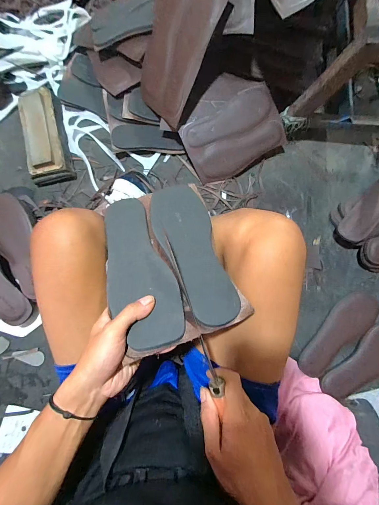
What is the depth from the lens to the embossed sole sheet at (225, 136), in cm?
63.0
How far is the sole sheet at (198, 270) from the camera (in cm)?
35.7
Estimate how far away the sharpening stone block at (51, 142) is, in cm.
65.7
